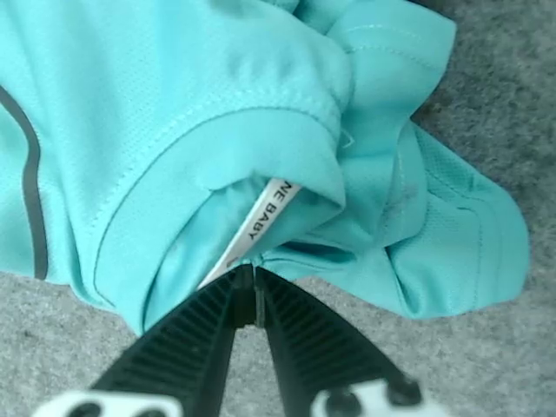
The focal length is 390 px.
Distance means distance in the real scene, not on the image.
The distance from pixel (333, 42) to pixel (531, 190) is 0.10 m.
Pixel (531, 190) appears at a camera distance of 0.15 m.
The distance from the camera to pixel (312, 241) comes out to 0.13 m.
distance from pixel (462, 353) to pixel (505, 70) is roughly 0.12 m
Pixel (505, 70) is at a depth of 0.14 m.
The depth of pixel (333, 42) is 0.11 m.
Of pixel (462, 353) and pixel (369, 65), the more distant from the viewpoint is pixel (462, 353).
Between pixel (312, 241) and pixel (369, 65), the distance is 0.06 m.
